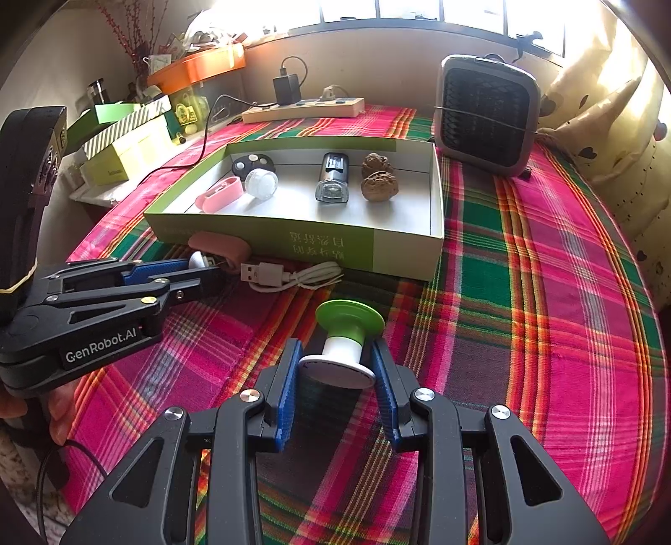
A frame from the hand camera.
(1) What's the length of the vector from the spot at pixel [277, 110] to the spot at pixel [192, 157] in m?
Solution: 0.190
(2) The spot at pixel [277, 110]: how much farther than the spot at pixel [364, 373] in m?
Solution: 0.326
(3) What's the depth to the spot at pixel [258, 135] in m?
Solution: 0.380
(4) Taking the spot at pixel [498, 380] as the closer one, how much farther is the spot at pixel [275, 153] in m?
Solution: 0.151
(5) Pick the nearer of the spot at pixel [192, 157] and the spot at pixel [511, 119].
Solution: spot at pixel [511, 119]
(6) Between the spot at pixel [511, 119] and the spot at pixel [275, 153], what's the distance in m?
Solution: 0.258
